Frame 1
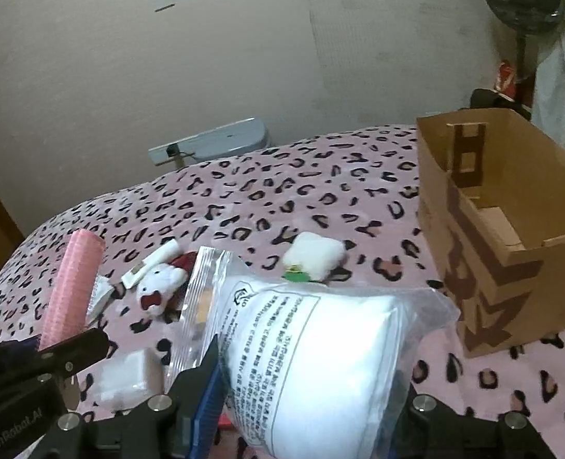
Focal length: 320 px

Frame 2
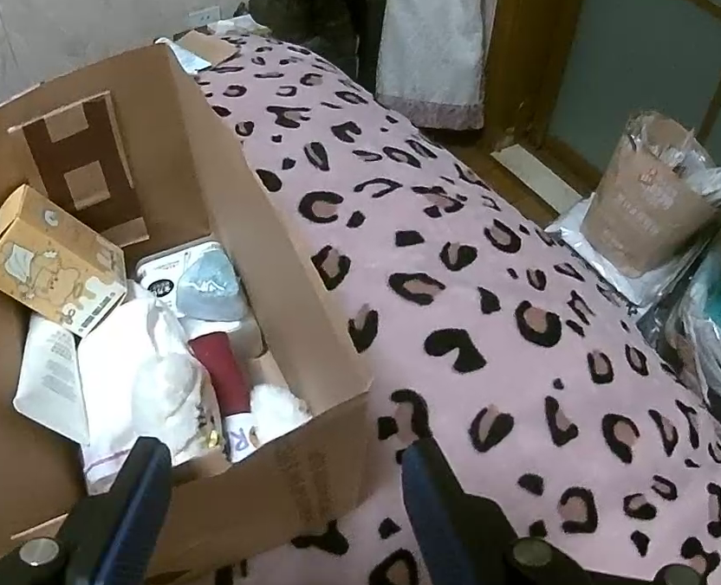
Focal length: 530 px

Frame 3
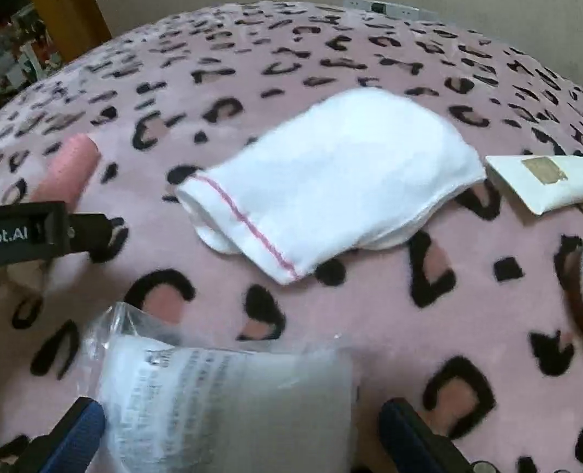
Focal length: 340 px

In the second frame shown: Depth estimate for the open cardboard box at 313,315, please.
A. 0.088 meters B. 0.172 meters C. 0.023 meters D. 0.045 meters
B
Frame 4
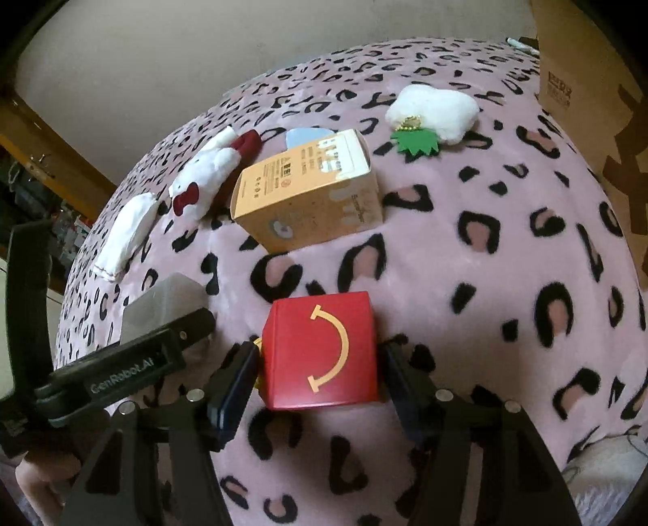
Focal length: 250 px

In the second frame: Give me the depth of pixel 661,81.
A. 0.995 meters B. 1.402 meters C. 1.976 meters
A
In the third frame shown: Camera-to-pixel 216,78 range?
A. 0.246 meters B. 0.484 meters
A
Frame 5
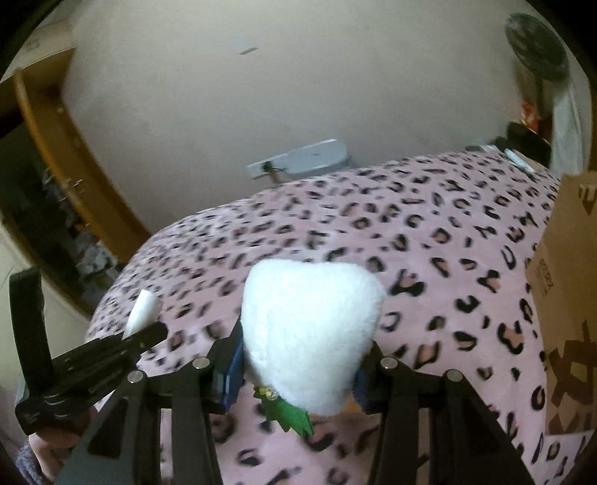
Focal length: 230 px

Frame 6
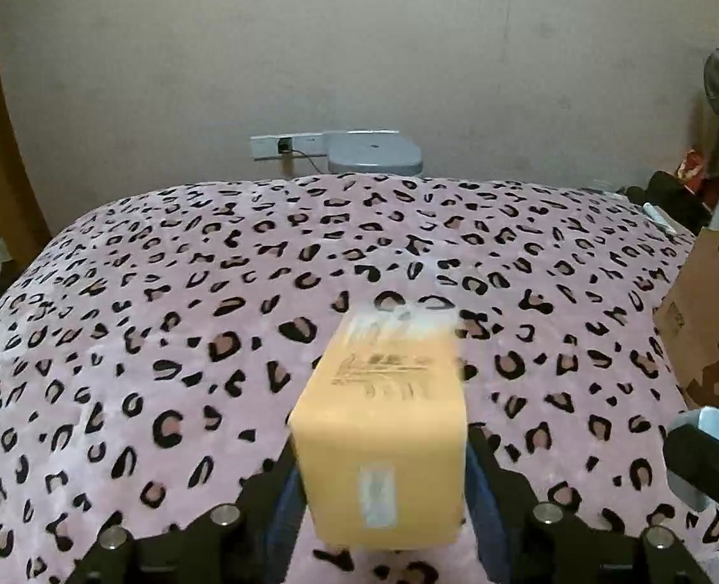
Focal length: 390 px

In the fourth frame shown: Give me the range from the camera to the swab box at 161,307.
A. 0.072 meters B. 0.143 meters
B
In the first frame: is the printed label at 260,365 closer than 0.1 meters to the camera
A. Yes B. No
A
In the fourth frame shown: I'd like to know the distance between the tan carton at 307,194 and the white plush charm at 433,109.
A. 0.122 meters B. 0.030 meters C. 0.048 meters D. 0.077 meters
A
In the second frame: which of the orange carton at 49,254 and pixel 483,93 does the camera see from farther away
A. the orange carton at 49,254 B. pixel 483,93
B
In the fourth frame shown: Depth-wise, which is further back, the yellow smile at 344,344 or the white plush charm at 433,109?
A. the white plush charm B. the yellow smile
A
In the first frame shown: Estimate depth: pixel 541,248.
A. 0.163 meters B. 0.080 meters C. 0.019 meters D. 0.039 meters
A
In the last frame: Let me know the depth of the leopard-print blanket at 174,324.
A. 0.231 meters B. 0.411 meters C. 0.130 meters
B
